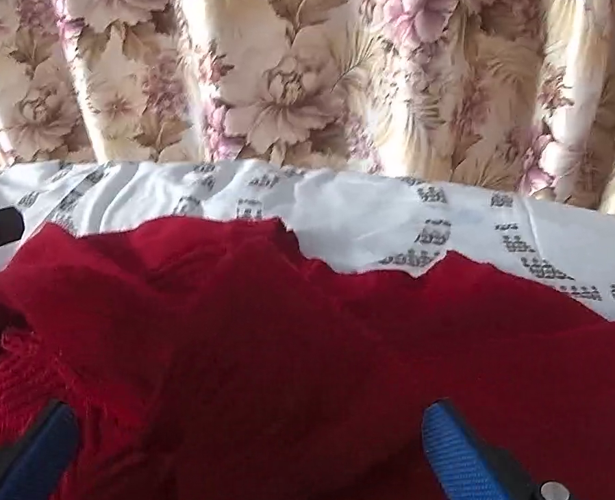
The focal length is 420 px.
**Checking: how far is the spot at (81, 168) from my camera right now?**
approximately 16.7 in

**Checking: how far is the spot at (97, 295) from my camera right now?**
approximately 7.8 in

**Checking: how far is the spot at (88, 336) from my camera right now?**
approximately 7.3 in

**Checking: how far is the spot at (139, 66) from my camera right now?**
approximately 22.5 in

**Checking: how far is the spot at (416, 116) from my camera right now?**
approximately 17.9 in

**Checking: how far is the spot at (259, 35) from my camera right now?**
approximately 18.4 in

